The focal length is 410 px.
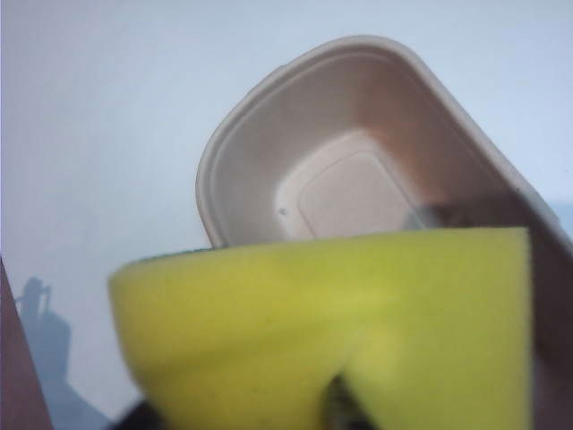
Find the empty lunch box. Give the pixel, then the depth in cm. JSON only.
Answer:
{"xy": [269, 116], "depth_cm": 19.6}

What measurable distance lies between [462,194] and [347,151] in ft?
0.221

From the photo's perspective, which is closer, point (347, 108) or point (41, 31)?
point (347, 108)

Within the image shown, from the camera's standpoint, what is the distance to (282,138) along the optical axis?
20.6 cm

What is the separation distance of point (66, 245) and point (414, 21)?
270 mm

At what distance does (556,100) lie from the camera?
0.174 meters

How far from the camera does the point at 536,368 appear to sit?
152 mm

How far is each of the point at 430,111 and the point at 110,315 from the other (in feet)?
0.728

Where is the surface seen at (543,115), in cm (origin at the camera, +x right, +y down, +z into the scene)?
(10.8, -4.2, 17.5)

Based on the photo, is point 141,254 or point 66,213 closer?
point 141,254

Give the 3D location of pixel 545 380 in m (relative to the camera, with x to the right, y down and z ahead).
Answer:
(0.093, 0.061, 0.149)

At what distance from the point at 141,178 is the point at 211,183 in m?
0.108

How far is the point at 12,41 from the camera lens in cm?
41.2

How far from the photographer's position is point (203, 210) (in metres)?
0.186

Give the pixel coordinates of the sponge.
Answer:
(313, 313)

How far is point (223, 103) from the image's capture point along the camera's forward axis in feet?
0.858

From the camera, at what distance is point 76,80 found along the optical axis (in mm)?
342

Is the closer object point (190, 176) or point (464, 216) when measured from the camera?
point (464, 216)

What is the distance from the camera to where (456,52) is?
0.200 m
